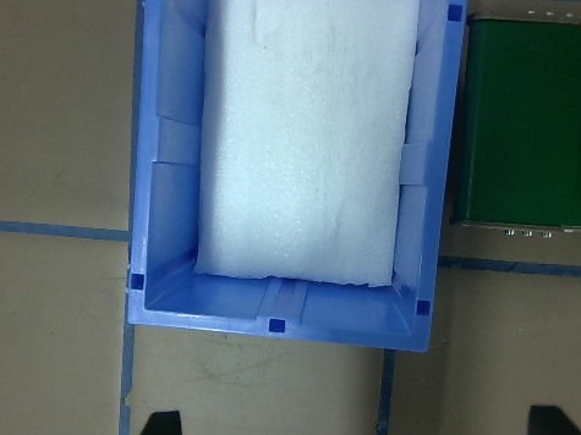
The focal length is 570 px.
Query: what is the distance from camera to the spot at column 62, row 143 minus the distance to the spot at column 471, row 100
Use cm. Reply in plain English.
Result: 9.0 cm more distance.
Query: How far does the camera sit from the spot at column 110, row 304? Use cm. Reply in plain English.
Result: The camera is 52.7 cm from the spot at column 110, row 304.
Query: For this image, determine the depth of the spot at column 269, row 295. Use cm. Reply in plain English.
Result: The camera is 43.8 cm from the spot at column 269, row 295.
Query: please estimate depth for the spot at column 472, row 412
Use cm. Reply in plain English.
Result: Somewhere near 51.7 cm.
Query: Tell me the distance from the viewpoint to the spot at column 136, row 32. Use cm. Reply in plain English.
Result: That's 50.4 cm.
